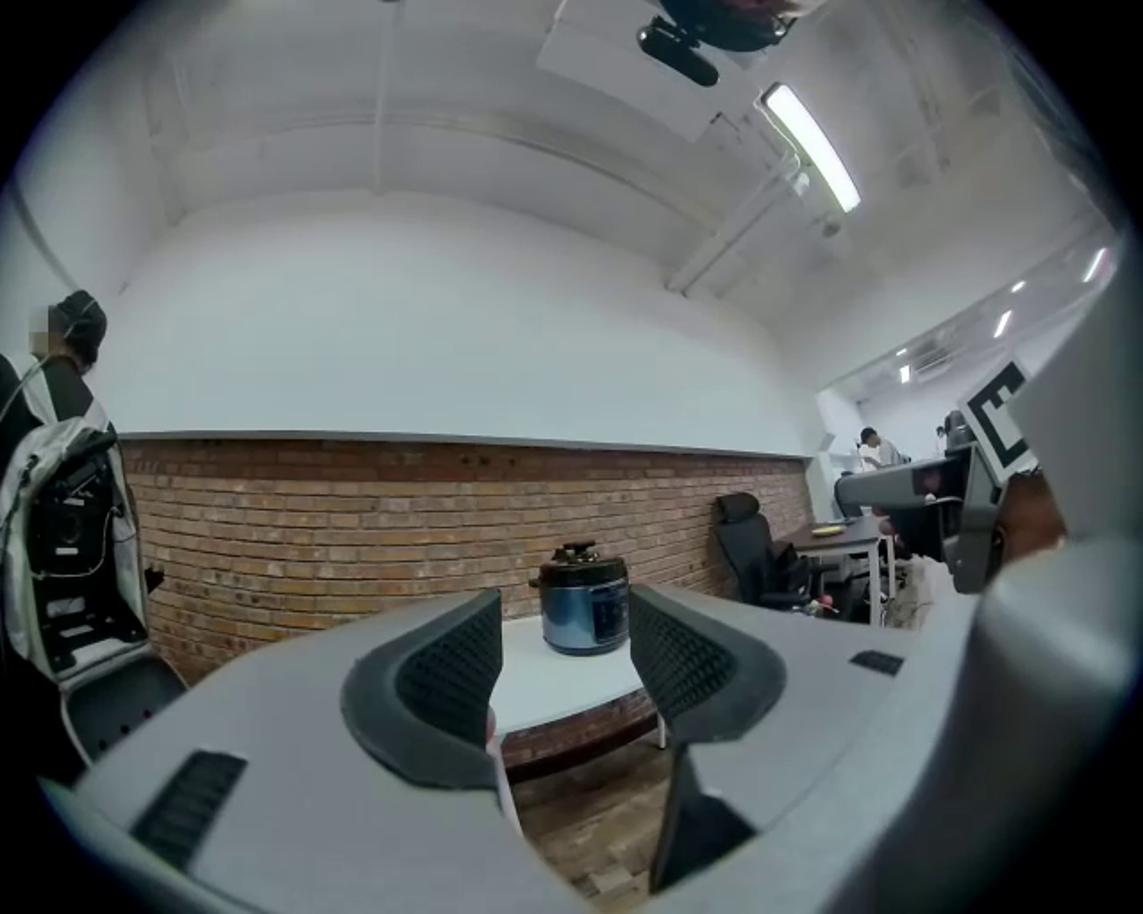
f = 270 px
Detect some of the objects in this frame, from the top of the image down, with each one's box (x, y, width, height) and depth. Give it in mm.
black office chair: [716, 493, 120, 118]; 1178 mm
blue electric pressure cooker: [530, 541, 99, 114]; 582 mm

